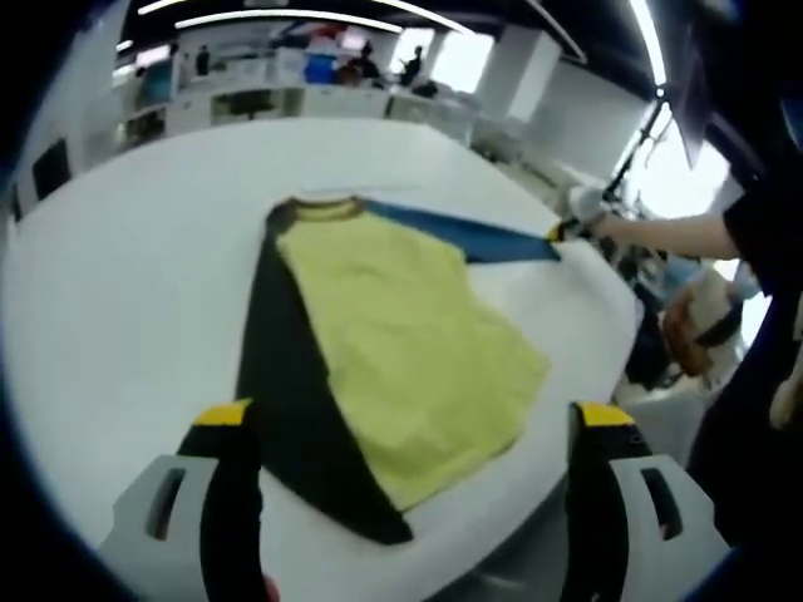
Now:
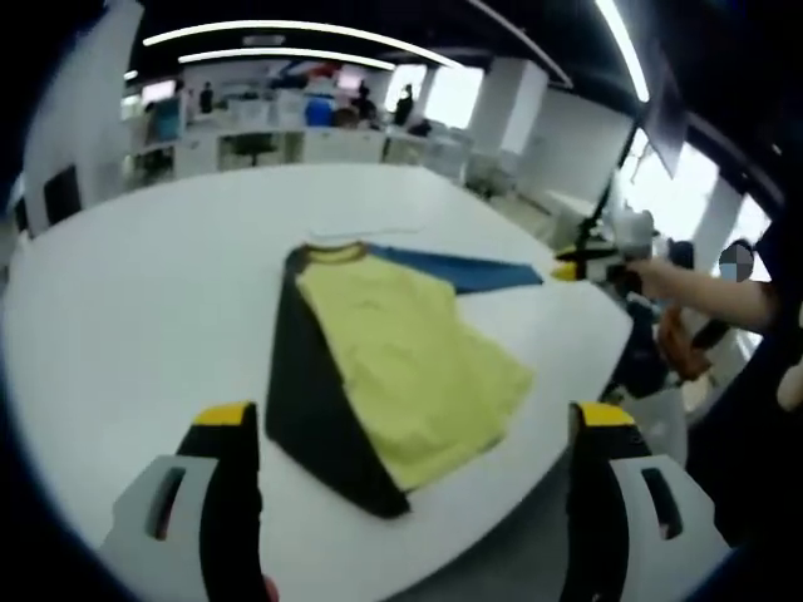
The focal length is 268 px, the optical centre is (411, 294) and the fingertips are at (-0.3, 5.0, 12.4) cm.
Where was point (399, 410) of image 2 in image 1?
[397, 405]
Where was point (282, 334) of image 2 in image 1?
[257, 308]
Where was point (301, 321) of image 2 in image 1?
[280, 292]
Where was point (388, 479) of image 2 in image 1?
[382, 496]
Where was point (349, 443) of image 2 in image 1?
[335, 451]
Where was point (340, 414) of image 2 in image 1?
[324, 414]
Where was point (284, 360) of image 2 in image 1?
[257, 343]
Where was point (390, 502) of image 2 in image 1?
[387, 527]
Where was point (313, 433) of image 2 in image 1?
[290, 439]
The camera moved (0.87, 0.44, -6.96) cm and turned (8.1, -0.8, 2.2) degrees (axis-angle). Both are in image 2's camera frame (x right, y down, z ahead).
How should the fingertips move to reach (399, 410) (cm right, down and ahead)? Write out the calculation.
Same point in image 1: (397, 405)
Lens distortion: small
Corrected for the turn = (397, 405) rotated by (-8.1, 0.8, -2.2) degrees = (405, 453)
Parallax in y = 453 - 410 = 43 px
Pixels from centre = 453 - 294 = 159 px
Depth = (focal length * move down - pixels from centre * move ahead) / parallax = (268 * 0.44 - 159 * (-6.96)) / 43 = (117.92 - (-1106.64)) / 43 = 1224.56 / 43 = 28.5 cm
Right of the camera ~ -1.4 cm
Down from the camera ~ 13.4 cm
Offset = (right, down, depth) - fingertips = (-1.4, 13.4, 28.5) - (-0.3, 5.0, 12.4) = (-1.1, 8.4, 16.1) cm
Between the fingers? no
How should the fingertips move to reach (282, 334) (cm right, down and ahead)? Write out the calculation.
Same point in image 1: (257, 308)
Lens distortion: too large to triangulate
Depth ~ 31.9 cm
Right of the camera ~ -16.9 cm
Down from the camera ~ 5.3 cm
Offset = (right, down, depth) - fingertips = (-16.9, 5.3, 31.9) - (-0.3, 5.0, 12.4) = (-16.6, 0.3, 19.5) cm
Between the fingers? no
